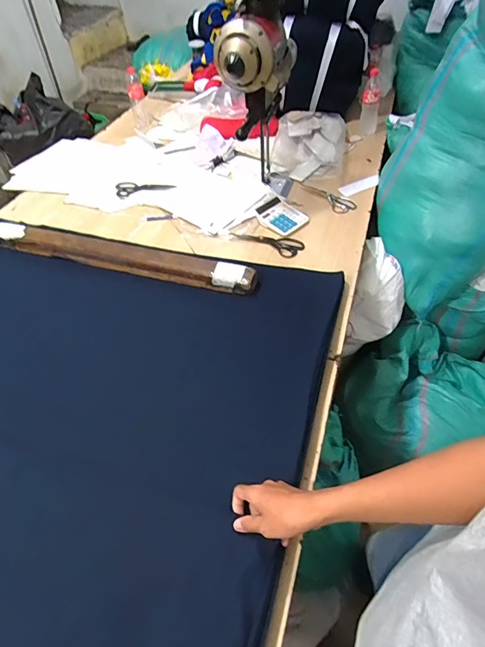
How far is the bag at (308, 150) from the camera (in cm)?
146.0
